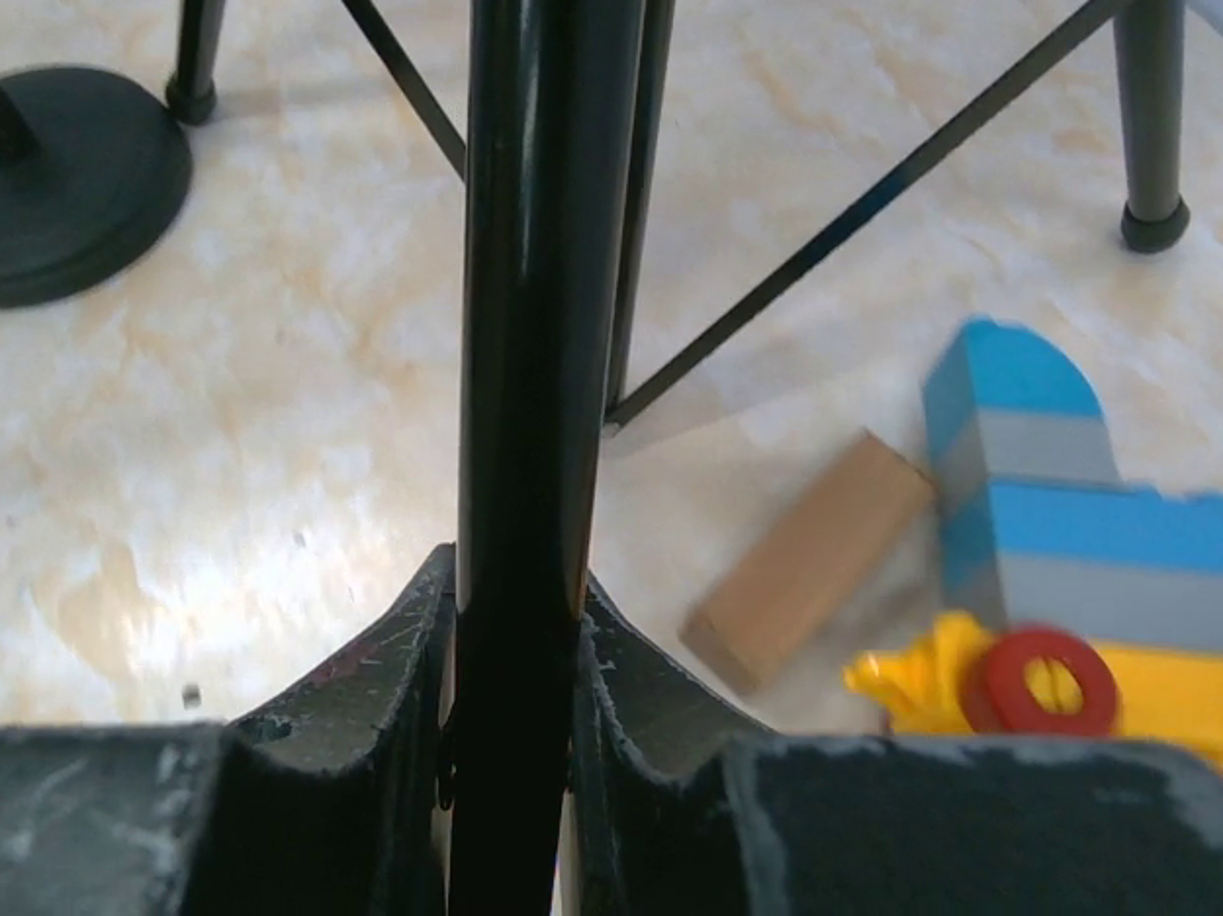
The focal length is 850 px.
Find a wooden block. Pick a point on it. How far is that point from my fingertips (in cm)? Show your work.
Where the fingertips would meet: pixel (512, 569), depth ≈ 14.9 cm
Wooden block: pixel (801, 572), depth ≈ 21.5 cm
Ahead = object depth − fingertip depth = 21.5 − 14.9 = 6.6 cm
Right of the fingertips ≈ 7.2 cm
Down from the fingertips ≈ 1.0 cm
Straight-line distance = √(ahead² + right² + down²) = √(6.6² + 7.2² + 1.0²) = 9.8 cm
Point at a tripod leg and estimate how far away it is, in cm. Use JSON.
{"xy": [190, 92], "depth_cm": 31.7}
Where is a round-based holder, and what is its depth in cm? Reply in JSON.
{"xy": [6, 235], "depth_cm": 28.8}
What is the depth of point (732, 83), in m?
0.336
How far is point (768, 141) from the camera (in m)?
0.320
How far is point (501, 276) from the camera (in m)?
0.076
